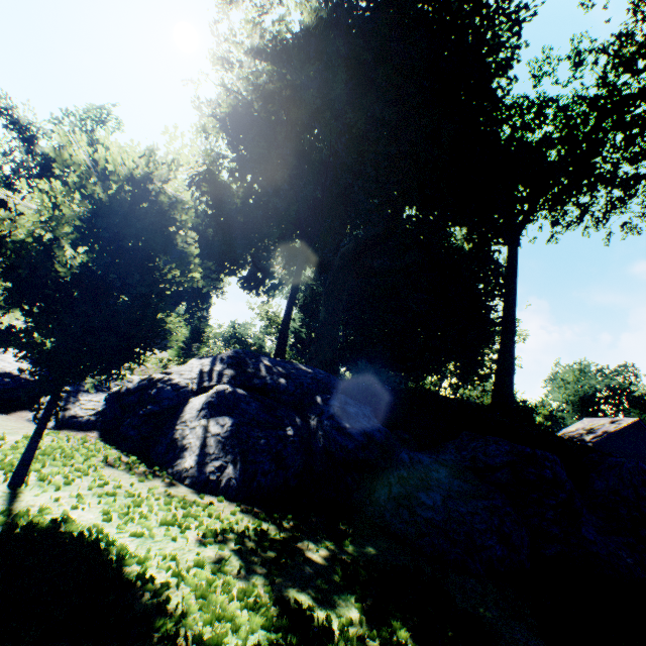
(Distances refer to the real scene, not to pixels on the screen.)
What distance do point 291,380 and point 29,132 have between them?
4218cm

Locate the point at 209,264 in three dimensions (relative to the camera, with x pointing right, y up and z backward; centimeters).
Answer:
(-199, 102, -566)

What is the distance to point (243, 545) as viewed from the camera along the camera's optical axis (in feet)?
13.3

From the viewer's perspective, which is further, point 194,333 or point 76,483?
point 194,333

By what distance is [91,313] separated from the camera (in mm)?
4648

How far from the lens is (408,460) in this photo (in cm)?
661

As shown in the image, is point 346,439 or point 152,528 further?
point 346,439

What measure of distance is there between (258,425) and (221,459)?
120 centimetres

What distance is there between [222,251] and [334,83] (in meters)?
15.4

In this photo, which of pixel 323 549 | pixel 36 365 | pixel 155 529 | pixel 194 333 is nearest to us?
pixel 36 365

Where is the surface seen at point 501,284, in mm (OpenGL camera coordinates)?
(17590, 3837, -31891)

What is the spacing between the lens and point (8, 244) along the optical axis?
4211 millimetres

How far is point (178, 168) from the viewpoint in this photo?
16.0ft

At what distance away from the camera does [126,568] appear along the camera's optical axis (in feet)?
10.0

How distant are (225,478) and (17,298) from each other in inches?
163

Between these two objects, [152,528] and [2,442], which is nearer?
[152,528]

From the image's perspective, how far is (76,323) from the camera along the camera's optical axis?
13.4 ft

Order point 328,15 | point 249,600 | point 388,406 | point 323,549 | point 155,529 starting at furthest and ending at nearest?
point 328,15 > point 388,406 > point 323,549 > point 155,529 > point 249,600

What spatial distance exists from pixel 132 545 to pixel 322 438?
4.02 metres

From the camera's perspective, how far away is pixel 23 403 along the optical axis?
815 cm

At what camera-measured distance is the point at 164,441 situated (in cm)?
684

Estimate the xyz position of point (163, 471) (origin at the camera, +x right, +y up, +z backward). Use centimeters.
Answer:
(-305, -284, -616)

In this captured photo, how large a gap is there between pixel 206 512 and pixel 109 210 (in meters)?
4.52
